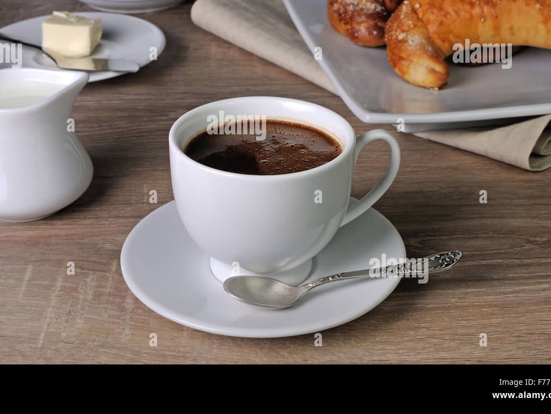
1. Compare the depth of the white pitcher at x=15, y=142 and the white coffee cup at x=270, y=200. Which is farther?
The white pitcher.
2. I'd like the distance from the camera to the white saucer at x=222, y=314. Report lengths in millimeters.
552 millimetres.
3. please estimate depth for the silver teaspoon at x=293, y=295
Report lengths in millimeters.
560 millimetres.
4. Determine the distance from the white saucer at x=222, y=314 to the white pitcher at x=15, y=142. Report lengths in millimeters.
161 millimetres.
5. Estimate how far from the lens the spot at x=143, y=173 is. Report lengths in millimeters.
706 millimetres.
6. camera to the spot at x=508, y=309 distance pls
Report lengths in millimeters.
579 millimetres.
7. What is the true 3D distance from the silver teaspoon at x=293, y=295 to the white coffee cup at x=270, y=200 in millimeters?
52 millimetres.
8. Need the closer of the spot at x=125, y=334 and the spot at x=151, y=197 to the camera.
The spot at x=125, y=334.
